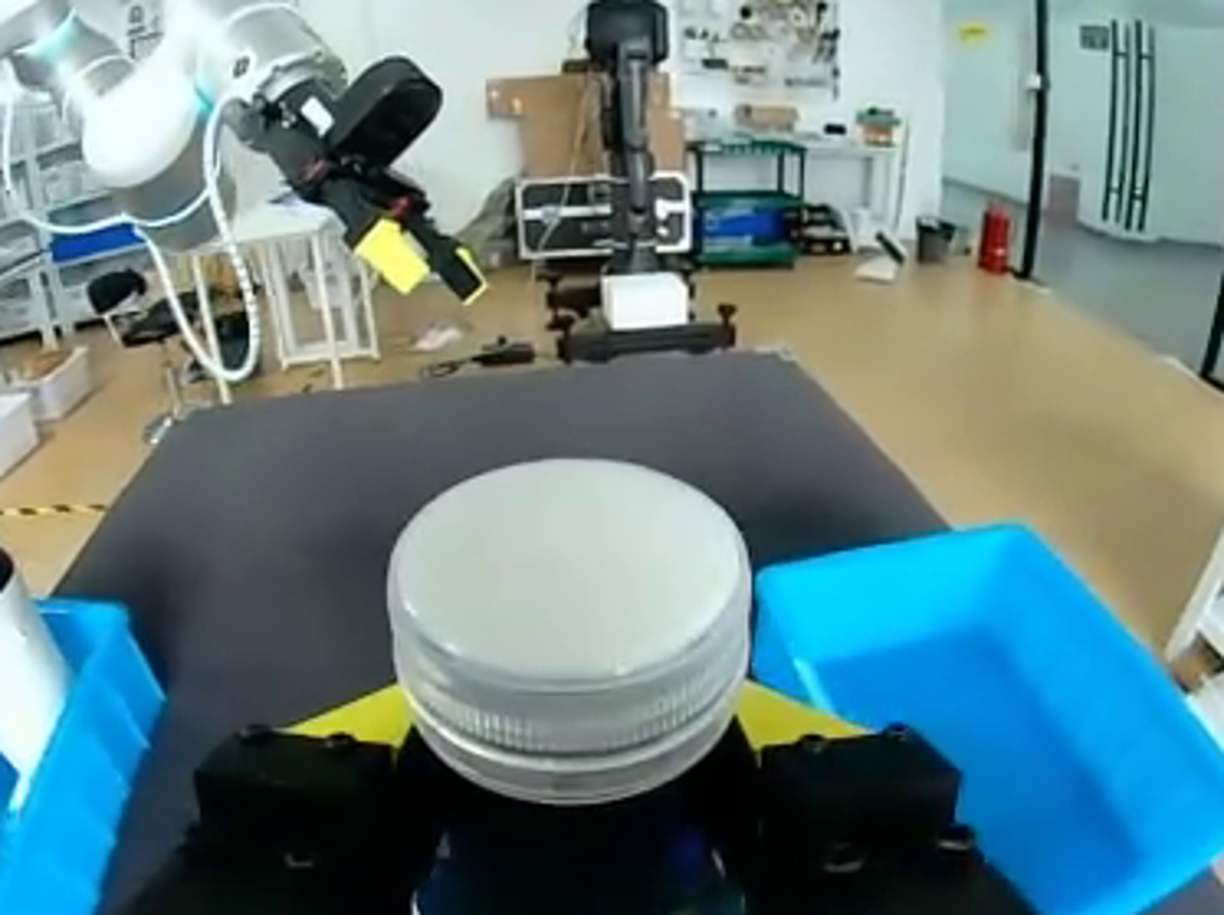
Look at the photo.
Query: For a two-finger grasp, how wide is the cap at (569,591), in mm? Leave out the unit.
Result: 43
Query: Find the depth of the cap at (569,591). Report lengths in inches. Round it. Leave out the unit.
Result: 3
